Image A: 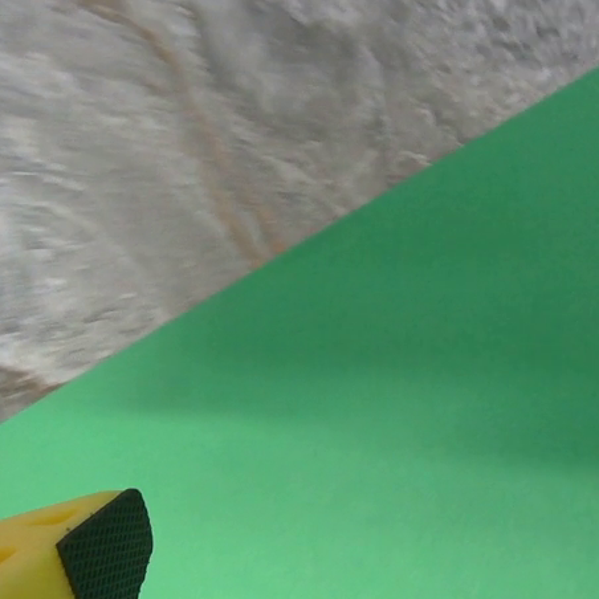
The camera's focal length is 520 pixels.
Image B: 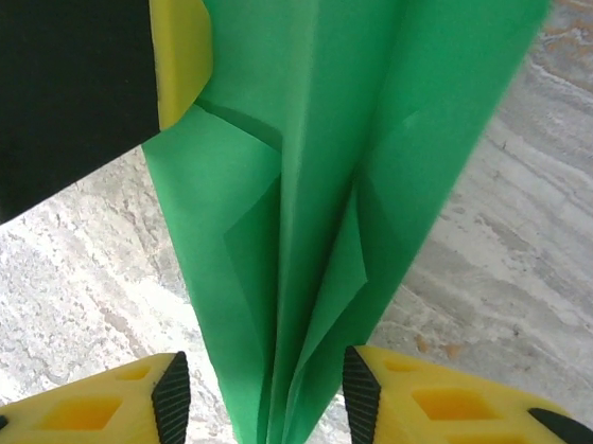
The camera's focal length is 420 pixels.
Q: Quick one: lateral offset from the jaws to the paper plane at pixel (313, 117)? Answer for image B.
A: 1.2 cm to the right.
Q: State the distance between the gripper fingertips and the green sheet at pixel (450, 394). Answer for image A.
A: About 2.8 cm.
